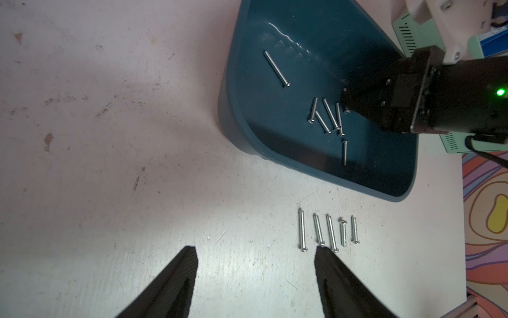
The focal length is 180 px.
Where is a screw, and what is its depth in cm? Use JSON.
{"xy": [286, 83], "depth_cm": 20.1}
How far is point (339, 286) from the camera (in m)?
0.07
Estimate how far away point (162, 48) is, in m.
0.15
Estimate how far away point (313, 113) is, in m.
0.22
